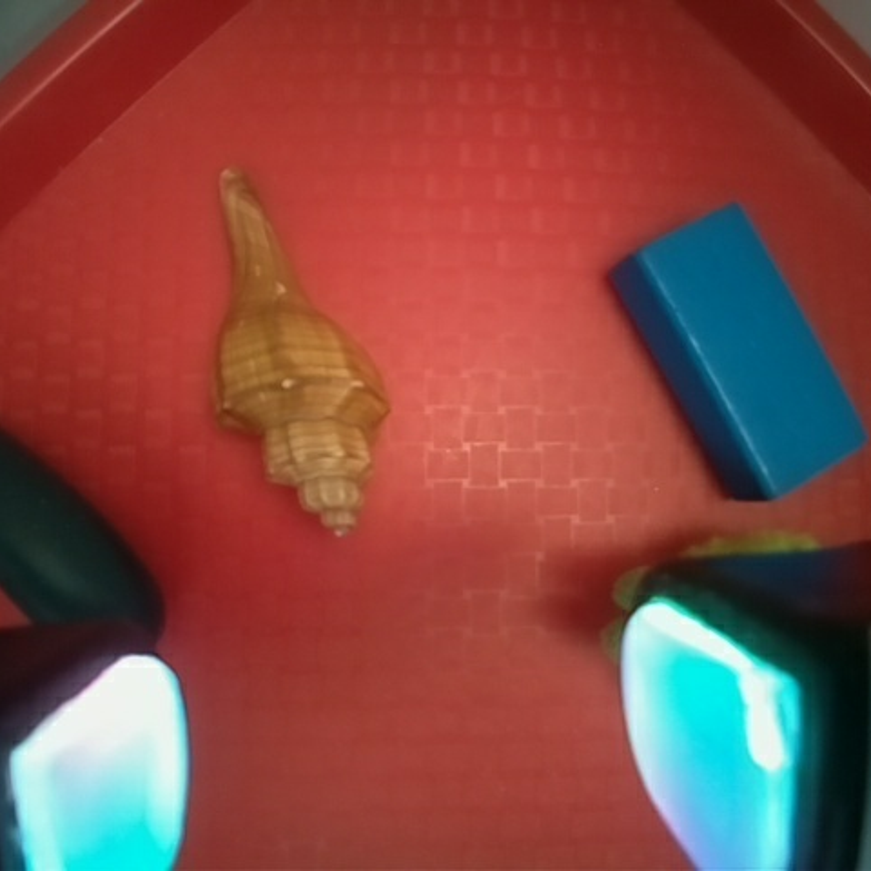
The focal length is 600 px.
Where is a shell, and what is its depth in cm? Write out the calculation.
Pixel: (298, 385)
Edge pixels: (216, 400), (331, 321)
Size in pixels = sqrt((331 - 216)**2 + (400 - 321)**2) = 140 px
True size ~ 2.7 cm
Depth = focal length * true size / size in pixels = 600 * 2.7 / 140 = 11.6 cm
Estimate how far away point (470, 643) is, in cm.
13.4
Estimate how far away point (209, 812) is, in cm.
13.0
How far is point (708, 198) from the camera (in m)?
0.143
